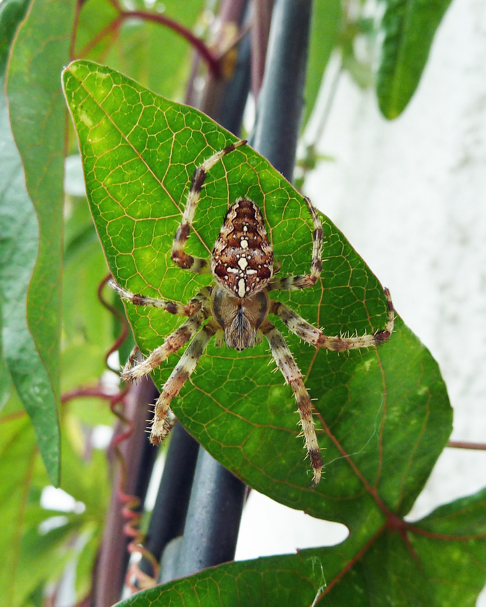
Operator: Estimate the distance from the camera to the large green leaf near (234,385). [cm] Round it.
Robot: 7 cm
